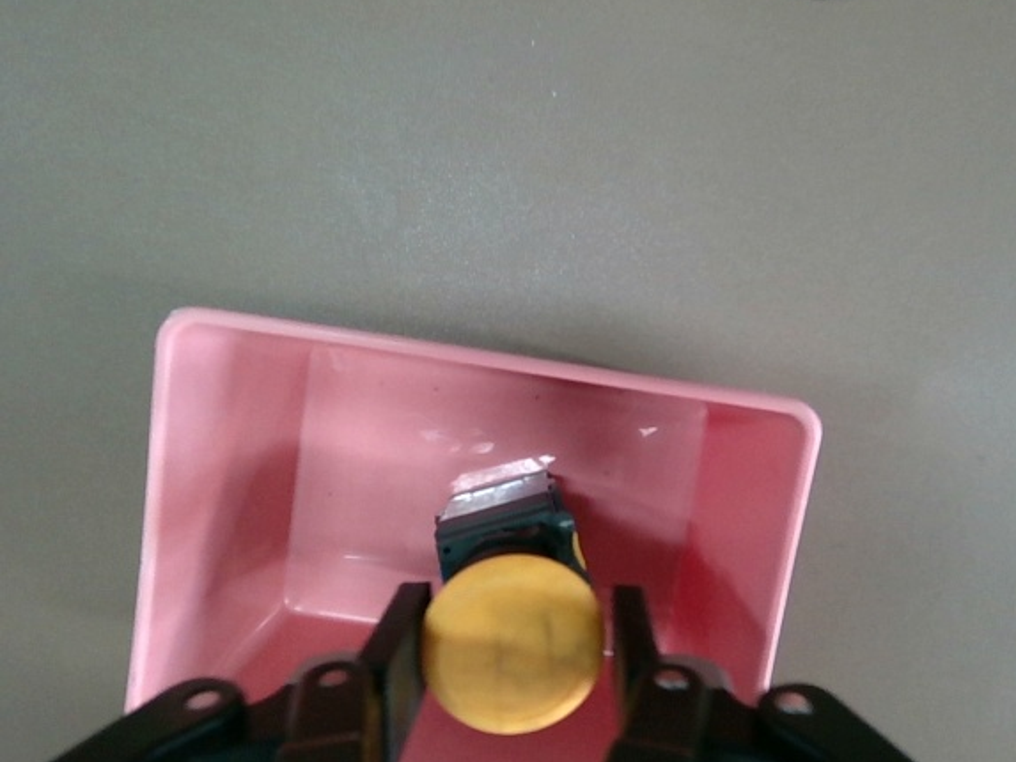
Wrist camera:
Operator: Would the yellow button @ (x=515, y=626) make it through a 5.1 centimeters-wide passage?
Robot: yes
